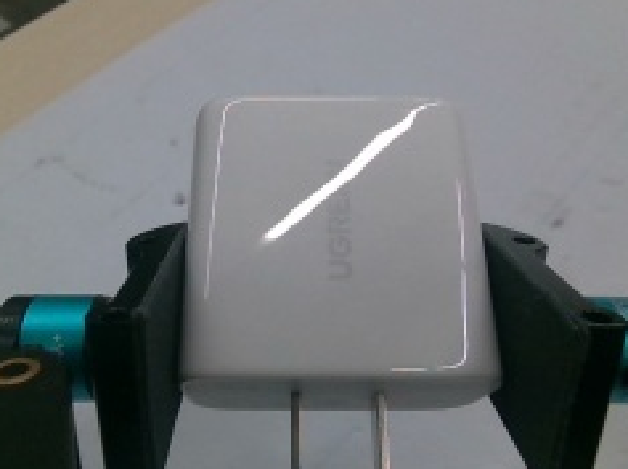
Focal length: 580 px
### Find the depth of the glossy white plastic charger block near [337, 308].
~9.1 centimetres

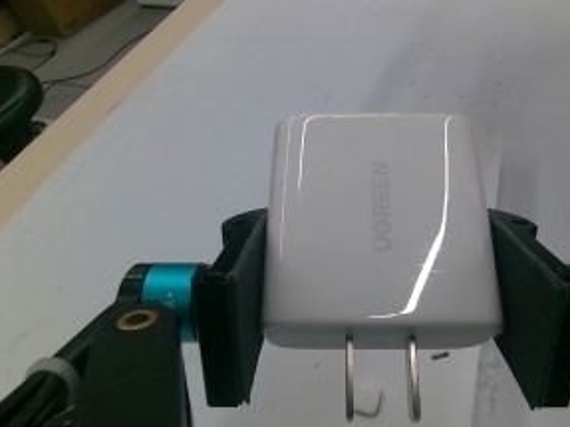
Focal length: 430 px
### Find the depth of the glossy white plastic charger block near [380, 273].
~9.0 centimetres

